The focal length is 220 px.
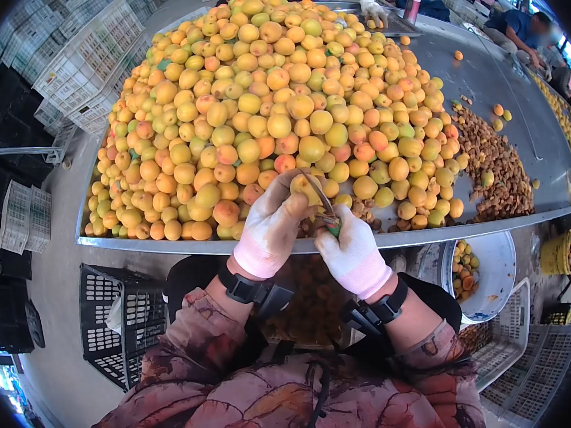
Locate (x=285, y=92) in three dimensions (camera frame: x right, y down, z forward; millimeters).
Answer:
(1, -234, 376)

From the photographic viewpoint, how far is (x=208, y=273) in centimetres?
35.3

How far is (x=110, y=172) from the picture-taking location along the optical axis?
1.481 feet

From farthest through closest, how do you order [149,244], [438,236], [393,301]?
1. [149,244]
2. [438,236]
3. [393,301]

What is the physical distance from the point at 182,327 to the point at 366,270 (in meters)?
0.26

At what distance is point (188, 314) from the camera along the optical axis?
256 millimetres

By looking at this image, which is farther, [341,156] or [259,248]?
[341,156]

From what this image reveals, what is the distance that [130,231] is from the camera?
0.42 meters

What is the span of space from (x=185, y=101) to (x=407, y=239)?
1.592 feet

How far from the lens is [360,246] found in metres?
0.25

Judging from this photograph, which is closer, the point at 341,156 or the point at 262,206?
the point at 262,206

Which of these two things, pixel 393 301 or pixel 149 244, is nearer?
pixel 393 301

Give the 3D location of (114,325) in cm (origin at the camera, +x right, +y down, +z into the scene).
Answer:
(-59.7, 39.8, 51.9)

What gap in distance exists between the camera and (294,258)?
1.879 feet

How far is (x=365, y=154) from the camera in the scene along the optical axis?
15.26 inches

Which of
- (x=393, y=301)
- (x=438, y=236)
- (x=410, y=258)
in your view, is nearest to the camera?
(x=393, y=301)

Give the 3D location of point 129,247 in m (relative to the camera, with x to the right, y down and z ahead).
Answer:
(-0.350, 0.076, 0.398)

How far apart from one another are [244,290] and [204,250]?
151mm

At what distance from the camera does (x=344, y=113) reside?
0.36 m

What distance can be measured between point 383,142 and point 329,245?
23.7cm

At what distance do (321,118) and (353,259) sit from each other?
0.24 meters

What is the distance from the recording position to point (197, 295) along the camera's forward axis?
274 millimetres

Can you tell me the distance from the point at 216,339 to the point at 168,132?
386mm
